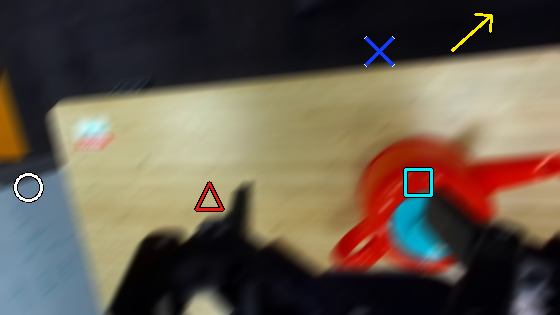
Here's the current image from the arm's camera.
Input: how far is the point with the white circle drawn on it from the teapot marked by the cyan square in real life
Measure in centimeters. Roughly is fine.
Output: 115 centimeters
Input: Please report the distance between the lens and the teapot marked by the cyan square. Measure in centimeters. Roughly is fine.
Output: 26 centimeters
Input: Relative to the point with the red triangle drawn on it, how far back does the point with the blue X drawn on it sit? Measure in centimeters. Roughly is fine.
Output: 82 centimeters
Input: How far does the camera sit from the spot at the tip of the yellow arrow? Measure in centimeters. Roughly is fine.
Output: 111 centimeters
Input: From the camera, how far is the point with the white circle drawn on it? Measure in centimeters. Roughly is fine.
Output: 99 centimeters
